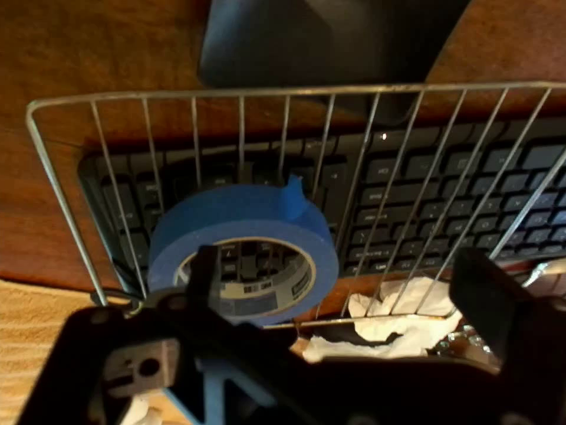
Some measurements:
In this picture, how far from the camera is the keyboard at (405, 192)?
275 millimetres
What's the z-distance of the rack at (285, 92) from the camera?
182 millimetres
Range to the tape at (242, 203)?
211 millimetres
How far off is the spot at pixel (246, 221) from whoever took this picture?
205 millimetres
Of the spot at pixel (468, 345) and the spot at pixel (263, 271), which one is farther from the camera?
The spot at pixel (468, 345)
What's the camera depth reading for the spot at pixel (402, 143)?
249 millimetres
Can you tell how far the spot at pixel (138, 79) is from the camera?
203 millimetres
